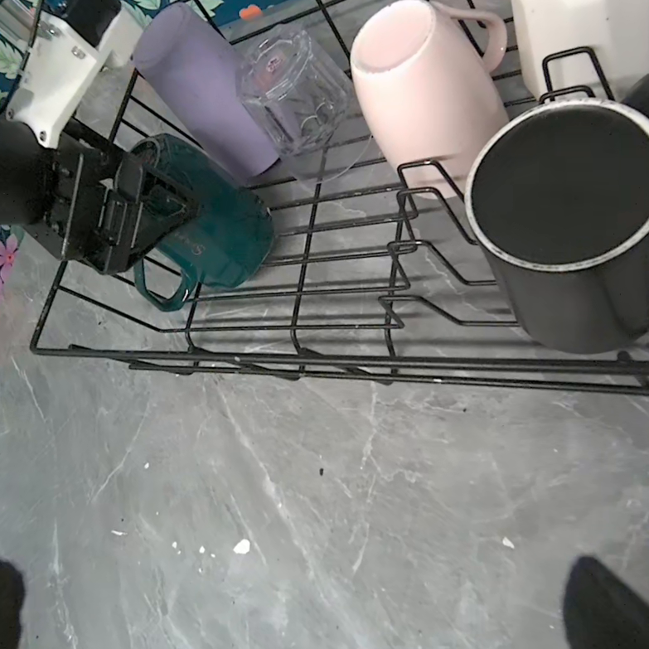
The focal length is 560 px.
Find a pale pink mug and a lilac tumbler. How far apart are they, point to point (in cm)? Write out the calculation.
Pale pink mug: pixel (422, 75), depth ≈ 30.8 cm
Lilac tumbler: pixel (184, 58), depth ≈ 42.0 cm
Gap in the image plane ≈ 15.9 cm
Depth gap = 42.0 − 30.8 = 11.2 cm
Straight-line distance = √(gap in the image plane² + depth gap²) = √(15.9² + 11.2²) = 19.4 cm
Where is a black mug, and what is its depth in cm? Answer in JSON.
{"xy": [571, 178], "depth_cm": 23.7}
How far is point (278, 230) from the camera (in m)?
0.493
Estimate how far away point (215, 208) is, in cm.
41.2
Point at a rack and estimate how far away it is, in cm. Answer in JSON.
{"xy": [405, 299], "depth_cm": 38.4}
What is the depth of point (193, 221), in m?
0.402
